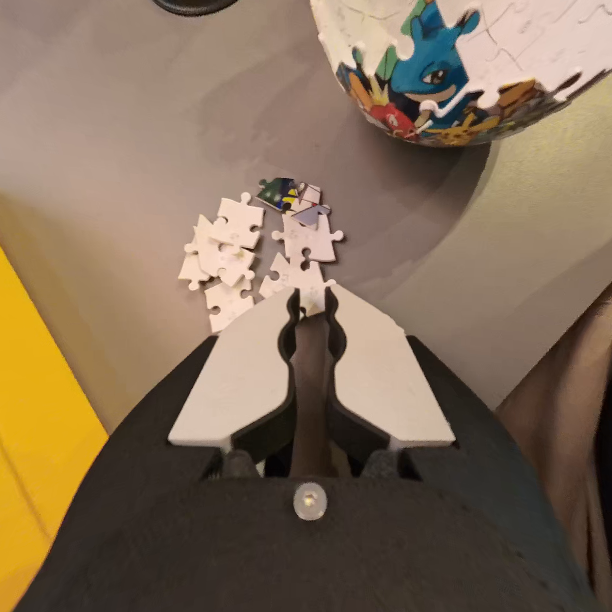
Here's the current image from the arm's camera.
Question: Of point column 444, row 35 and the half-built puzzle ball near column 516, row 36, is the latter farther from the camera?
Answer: Yep

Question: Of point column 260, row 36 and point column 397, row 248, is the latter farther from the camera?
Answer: Nope

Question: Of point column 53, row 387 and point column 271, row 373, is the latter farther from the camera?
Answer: Nope

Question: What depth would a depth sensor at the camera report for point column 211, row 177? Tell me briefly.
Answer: About 173 mm.

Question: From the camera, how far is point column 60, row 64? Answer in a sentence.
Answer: That's 198 mm.

